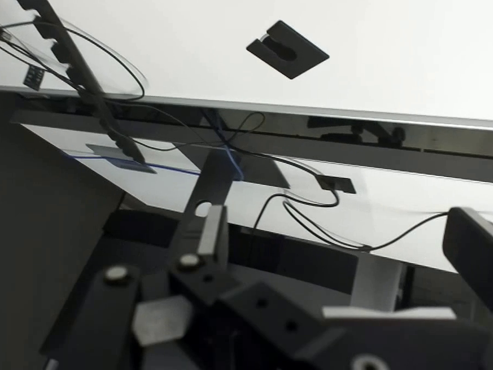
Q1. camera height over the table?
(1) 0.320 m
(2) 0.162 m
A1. (1)

